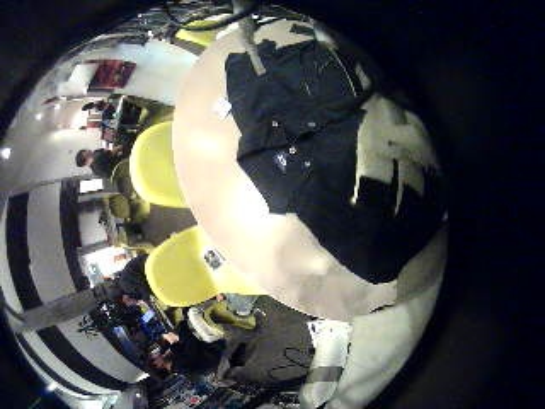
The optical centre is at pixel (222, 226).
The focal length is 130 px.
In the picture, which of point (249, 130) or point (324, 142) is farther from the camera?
point (249, 130)

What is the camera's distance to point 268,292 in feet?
0.83

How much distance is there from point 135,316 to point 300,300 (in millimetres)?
3661

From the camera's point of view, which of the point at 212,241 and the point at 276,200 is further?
the point at 212,241

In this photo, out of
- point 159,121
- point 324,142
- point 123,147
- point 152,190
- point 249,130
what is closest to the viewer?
point 324,142

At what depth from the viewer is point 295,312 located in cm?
99.0

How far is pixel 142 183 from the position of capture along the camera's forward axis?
443mm

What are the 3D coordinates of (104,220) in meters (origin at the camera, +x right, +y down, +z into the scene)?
(-4.459, -0.237, 3.758)

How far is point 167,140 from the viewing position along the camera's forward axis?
47.1 cm

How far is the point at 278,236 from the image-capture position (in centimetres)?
21.9

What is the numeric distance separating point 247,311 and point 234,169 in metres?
1.35

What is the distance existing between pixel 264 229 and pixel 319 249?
4.06 inches

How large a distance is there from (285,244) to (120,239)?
3556mm

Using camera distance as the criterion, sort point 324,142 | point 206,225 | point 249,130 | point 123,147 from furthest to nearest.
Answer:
point 123,147 → point 206,225 → point 249,130 → point 324,142

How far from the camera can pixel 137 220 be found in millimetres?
2412

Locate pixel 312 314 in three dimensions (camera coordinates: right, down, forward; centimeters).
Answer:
(18.7, 18.1, 19.4)

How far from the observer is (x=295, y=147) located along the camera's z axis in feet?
0.52

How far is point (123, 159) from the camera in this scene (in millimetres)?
1274

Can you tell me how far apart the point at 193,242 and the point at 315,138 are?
31.17 inches

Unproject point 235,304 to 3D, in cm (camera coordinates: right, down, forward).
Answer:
(14.8, 82.2, 122.3)

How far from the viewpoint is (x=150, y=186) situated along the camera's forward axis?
45.3 centimetres

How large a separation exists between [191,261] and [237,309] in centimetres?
86.8

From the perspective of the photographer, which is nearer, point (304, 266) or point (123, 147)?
point (304, 266)
